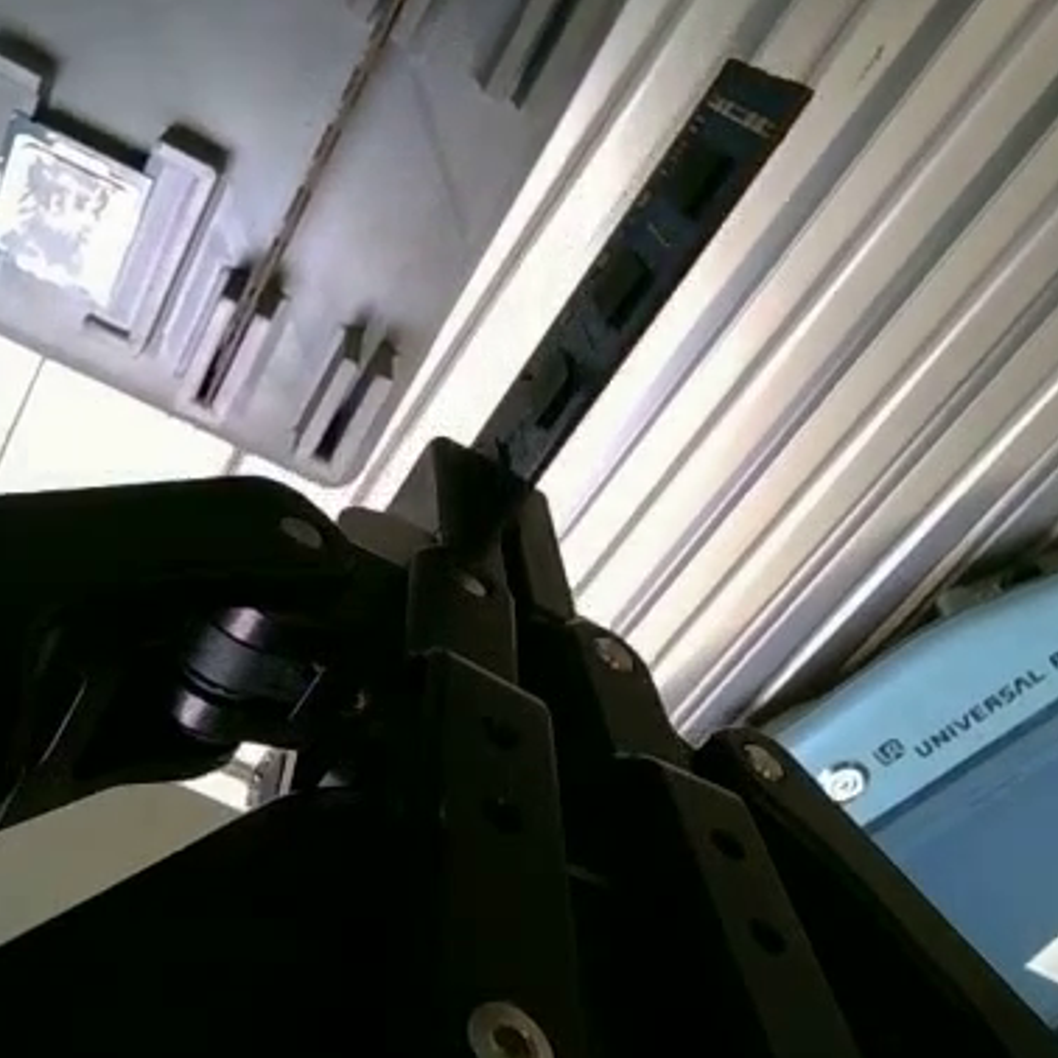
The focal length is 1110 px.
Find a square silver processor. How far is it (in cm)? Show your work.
Pixel: (60, 216)
Opposite edges: (33, 279), (89, 150)
Size in the image = sqrt((89 - 33)^2 + (279 - 150)^2) = 141 px
Real size ≈ 3.7 cm
Distance from the camera = focal length * real size / size in the image = 1110 * 3.7 / 141 = 29.1 cm
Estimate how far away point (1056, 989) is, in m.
0.421
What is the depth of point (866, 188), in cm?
30.2
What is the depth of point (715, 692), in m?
0.385
